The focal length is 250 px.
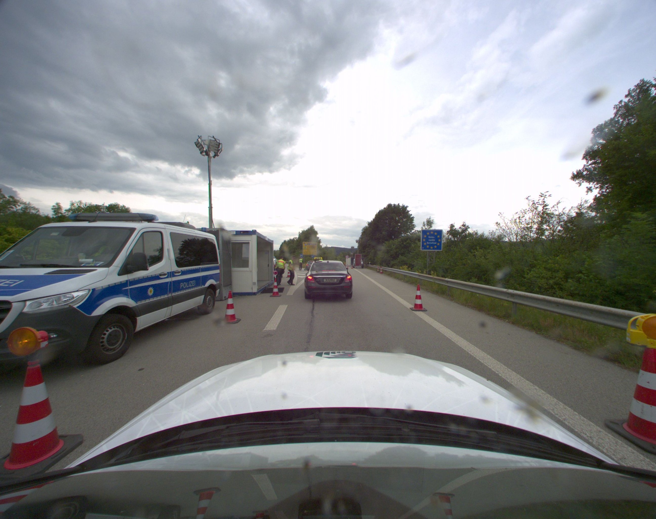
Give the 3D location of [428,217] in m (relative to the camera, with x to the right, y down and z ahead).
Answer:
(13.27, -5.52, 34.06)

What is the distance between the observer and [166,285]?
4.98 meters

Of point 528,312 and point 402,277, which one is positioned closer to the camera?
point 528,312

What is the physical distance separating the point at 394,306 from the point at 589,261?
21.1 feet

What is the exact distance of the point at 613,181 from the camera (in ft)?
27.8

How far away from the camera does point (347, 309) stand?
749 cm

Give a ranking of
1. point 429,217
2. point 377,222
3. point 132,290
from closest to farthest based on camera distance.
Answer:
point 132,290, point 429,217, point 377,222

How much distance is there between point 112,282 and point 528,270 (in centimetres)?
1174

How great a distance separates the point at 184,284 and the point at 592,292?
406 inches

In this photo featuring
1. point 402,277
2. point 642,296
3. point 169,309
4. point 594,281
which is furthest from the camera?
point 402,277

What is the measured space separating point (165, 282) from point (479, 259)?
44.8 feet

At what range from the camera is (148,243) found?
5132 mm

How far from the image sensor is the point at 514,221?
12.1 meters

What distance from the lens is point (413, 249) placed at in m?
27.3

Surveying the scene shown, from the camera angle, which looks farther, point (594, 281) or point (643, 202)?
point (643, 202)

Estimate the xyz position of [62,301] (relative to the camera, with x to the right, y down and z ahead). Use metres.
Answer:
(-3.57, 0.57, 3.24)

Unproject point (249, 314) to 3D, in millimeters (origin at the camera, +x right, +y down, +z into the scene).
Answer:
(-2266, 1522, 6674)

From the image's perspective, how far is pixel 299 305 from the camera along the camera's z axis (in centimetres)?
816

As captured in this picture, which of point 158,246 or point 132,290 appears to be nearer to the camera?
point 132,290

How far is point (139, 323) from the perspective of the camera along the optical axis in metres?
4.28

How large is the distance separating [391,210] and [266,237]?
3706 centimetres

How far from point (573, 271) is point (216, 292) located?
11.6m

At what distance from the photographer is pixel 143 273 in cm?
438
